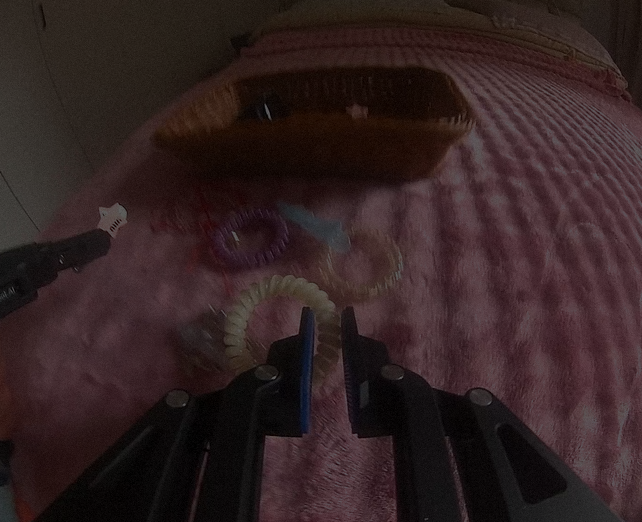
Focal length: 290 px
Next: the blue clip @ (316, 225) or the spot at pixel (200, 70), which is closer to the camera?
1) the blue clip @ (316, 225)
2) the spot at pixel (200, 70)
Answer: 1
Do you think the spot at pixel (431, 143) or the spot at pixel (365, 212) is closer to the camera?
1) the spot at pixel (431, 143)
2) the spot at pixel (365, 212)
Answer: 1
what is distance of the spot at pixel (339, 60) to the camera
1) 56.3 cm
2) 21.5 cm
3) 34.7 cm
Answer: 1
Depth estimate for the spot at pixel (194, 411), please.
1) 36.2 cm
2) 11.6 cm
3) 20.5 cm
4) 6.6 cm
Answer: 4
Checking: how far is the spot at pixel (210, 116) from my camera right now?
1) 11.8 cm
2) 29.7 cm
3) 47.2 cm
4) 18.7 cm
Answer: 2
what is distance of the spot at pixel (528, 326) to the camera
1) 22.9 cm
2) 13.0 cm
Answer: 2
